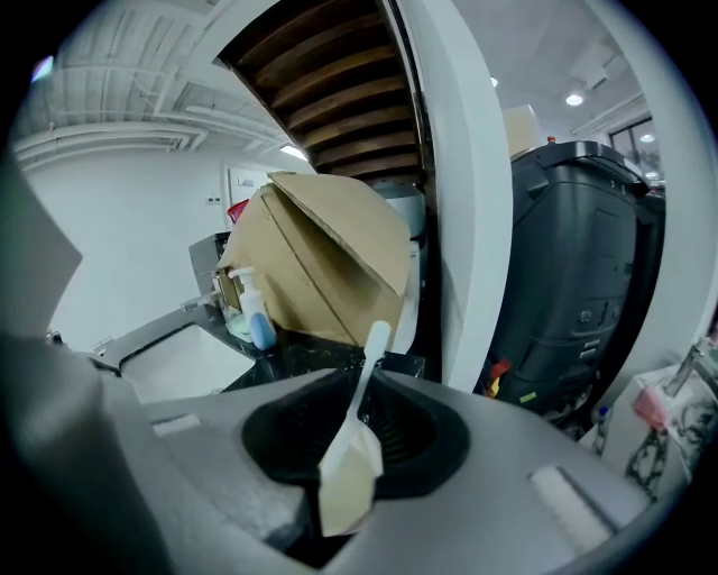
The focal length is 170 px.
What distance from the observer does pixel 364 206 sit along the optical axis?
36.7 centimetres

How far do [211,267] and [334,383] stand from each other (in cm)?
98.2

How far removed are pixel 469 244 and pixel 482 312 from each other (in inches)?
7.35

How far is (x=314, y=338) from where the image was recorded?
1.154ft

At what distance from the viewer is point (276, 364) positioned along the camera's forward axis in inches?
10.97

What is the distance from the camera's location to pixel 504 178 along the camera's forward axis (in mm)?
273

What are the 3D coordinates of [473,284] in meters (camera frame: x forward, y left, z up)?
(0.385, -0.288, 0.007)

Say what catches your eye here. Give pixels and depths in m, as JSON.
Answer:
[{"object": "white toothbrush", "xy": [375, 337], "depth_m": 0.110}]

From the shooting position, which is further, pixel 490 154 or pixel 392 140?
pixel 392 140

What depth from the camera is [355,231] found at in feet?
0.826

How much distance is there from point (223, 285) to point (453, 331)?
29.48 inches

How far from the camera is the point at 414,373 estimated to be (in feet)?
0.787

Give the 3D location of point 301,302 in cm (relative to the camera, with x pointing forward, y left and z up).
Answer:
(31.7, 11.5, -3.0)

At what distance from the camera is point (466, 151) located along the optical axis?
32.5 cm

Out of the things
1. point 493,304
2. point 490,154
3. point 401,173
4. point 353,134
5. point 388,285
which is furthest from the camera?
point 401,173

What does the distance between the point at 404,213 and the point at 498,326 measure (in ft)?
2.914

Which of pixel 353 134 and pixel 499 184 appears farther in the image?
pixel 353 134

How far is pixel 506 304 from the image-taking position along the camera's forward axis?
48.7 cm
